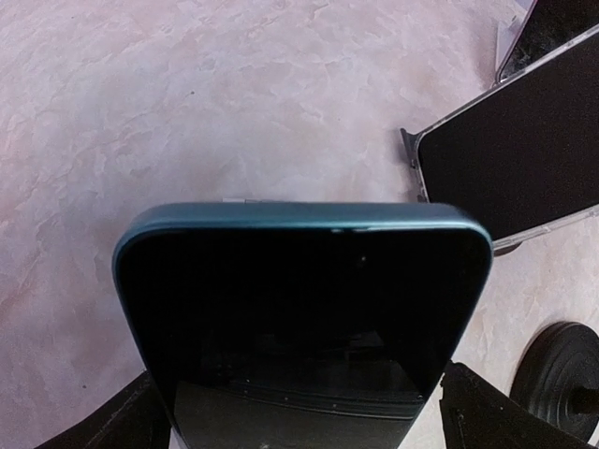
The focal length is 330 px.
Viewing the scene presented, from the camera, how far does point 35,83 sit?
0.17 meters

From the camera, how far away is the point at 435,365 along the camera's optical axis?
0.07 meters

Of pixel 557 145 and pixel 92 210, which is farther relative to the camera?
pixel 92 210

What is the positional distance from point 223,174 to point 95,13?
0.19 meters

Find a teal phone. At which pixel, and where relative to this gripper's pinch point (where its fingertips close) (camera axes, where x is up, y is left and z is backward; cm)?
(299, 318), offset (3.3, 0.1, 3.4)

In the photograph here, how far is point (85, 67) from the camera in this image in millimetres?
178

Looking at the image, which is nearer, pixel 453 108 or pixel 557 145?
pixel 557 145

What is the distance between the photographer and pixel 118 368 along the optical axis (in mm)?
135

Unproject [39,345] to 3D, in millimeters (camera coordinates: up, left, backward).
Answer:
(-64, 138, -129)

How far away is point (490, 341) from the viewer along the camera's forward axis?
0.17 m

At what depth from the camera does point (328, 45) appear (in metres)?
0.21

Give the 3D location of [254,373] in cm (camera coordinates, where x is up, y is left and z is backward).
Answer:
(-3.3, 1.0, -6.7)

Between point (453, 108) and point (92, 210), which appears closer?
point (92, 210)

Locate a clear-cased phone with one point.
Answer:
(515,159)

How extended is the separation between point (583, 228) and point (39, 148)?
410 millimetres

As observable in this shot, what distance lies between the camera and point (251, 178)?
173 mm

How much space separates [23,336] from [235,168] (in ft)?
0.50

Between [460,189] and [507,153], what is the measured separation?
32 millimetres

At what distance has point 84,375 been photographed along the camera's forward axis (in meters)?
0.13
